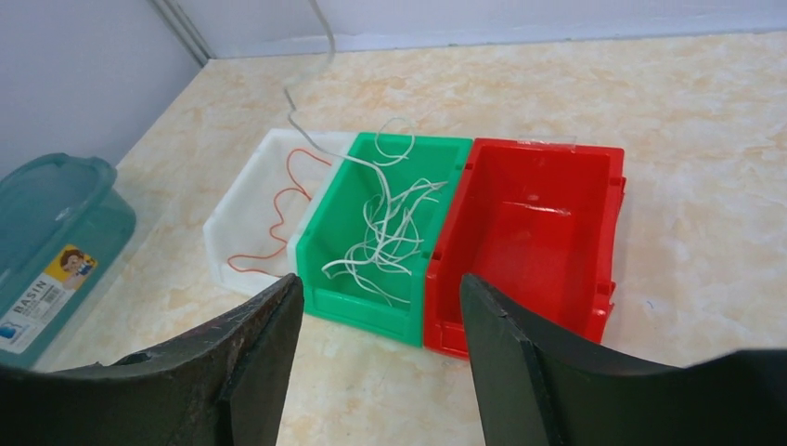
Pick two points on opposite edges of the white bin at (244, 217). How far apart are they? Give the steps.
Real size ≈ 17.4 cm
Opposite edges: (225, 286), (312, 148)
Size in pixels = √((312 − 225)² + (286 − 148)²) = 163 px
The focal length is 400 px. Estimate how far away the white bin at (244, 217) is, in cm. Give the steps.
Depth = focal length × real size / size in pixels = 400 × 17.4 / 163 = 42.7 cm
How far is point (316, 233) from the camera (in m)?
0.357
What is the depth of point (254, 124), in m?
0.628
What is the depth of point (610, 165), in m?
0.302
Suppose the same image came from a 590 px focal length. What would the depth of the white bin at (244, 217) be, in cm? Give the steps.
Depth = focal length × real size / size in pixels = 590 × 17.4 / 163 = 63.0 cm
